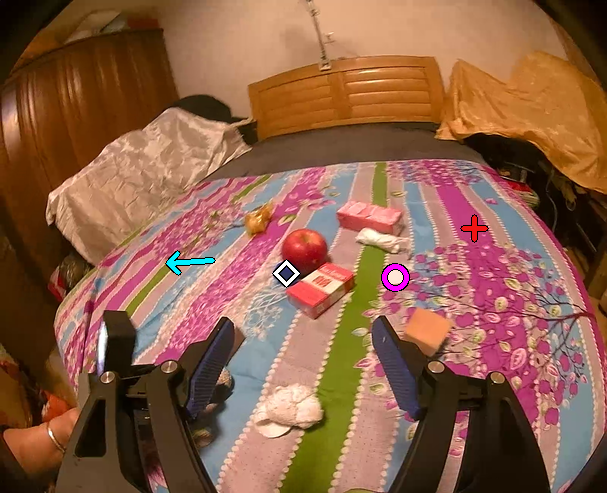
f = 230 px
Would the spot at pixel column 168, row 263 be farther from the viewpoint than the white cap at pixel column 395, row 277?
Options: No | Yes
Yes
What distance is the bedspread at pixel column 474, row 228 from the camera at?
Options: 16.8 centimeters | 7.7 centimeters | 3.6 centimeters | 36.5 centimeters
36.5 centimeters
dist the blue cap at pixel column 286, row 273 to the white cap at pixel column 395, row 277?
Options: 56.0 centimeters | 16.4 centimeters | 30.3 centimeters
16.4 centimeters
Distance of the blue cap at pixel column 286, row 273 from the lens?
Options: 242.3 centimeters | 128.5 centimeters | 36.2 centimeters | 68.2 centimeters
36.2 centimeters
